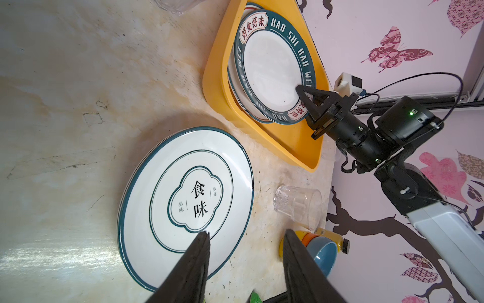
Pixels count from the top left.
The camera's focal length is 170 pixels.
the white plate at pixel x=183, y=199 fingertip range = 157 mm
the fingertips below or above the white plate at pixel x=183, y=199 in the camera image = below
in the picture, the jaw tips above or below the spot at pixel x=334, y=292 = above
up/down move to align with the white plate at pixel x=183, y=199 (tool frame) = down by 77 mm
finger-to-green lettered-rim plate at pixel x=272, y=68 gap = 310 mm
